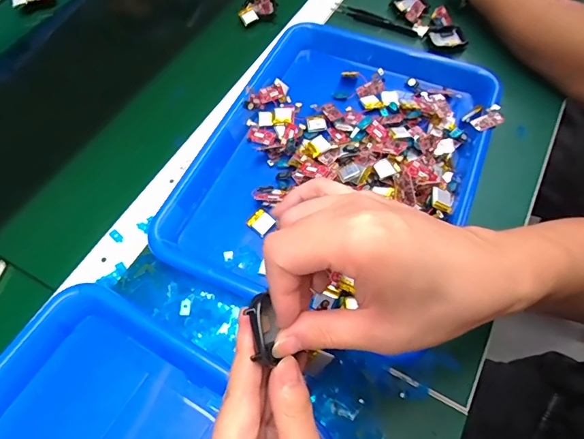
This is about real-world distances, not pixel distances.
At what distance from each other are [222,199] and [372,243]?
0.25 metres

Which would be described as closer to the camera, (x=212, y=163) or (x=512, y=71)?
(x=212, y=163)

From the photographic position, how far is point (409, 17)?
51.5cm

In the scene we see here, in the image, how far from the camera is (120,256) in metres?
0.37

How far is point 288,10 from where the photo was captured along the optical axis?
1275 millimetres

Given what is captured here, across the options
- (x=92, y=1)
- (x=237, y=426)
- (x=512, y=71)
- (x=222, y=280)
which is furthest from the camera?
(x=92, y=1)

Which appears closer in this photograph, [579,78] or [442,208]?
[442,208]

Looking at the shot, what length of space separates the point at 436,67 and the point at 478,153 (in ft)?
0.39

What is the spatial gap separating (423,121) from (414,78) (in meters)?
0.06

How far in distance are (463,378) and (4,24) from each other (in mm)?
712

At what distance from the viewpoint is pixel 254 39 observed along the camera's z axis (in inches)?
20.73

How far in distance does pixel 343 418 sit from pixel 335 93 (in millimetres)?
326

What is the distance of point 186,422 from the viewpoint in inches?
11.82

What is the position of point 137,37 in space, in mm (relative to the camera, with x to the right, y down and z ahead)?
(-462, -543, 1207)

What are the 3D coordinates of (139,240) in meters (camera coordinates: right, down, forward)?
(-0.141, 0.020, 0.373)

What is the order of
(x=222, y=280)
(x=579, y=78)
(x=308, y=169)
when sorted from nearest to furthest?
(x=222, y=280) → (x=308, y=169) → (x=579, y=78)

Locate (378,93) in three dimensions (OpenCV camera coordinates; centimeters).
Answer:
(9.6, -13.9, 44.6)

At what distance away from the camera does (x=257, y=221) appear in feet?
1.22

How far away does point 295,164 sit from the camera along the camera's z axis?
0.39 metres

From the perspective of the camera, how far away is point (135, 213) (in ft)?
1.28

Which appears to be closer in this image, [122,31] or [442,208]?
[442,208]

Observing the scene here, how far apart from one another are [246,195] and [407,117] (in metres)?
0.18

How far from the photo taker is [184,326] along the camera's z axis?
13.13 inches
